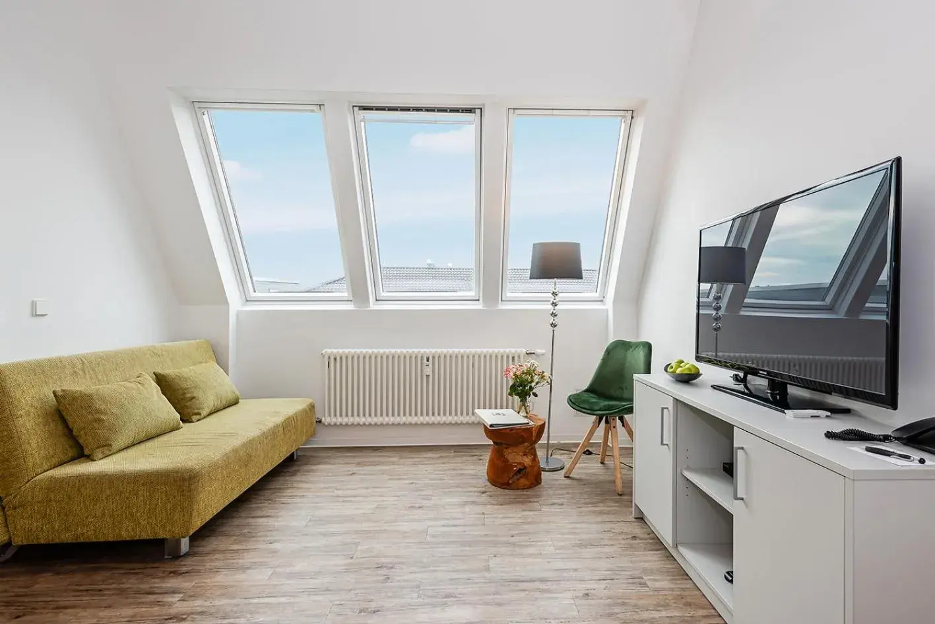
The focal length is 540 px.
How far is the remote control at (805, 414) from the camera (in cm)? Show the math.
Opposite edges: (785, 413), (830, 413)
Actual span across the line of sight ~ 15.8 cm
Span in the image = 830 - 785 = 45 px
Distance = focal length * actual span / span in the image = 540 * 15.8 / 45 = 189.6 cm
